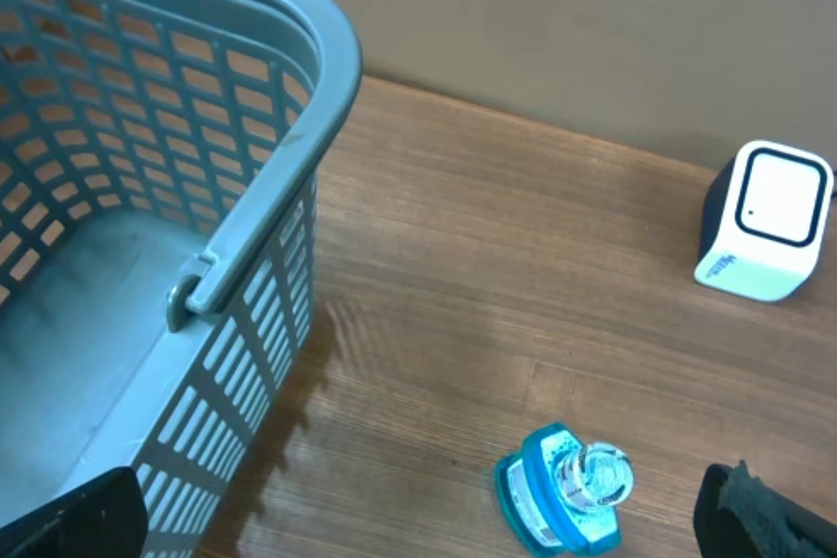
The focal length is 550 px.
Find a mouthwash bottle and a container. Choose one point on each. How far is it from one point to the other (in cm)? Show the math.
Mouthwash bottle: pixel (563, 478), depth ≈ 29.7 cm
Container: pixel (31, 108), depth ≈ 37.7 cm
Gap in the image plane ≈ 41.5 cm
Depth gap = 37.7 − 29.7 = 8.0 cm
Distance = √(gap in the image plane² + depth gap²) = √(41.5² + 8.0²) = 42.3 cm
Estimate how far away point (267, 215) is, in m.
0.20
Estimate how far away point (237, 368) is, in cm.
28.6
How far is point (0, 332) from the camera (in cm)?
44.2
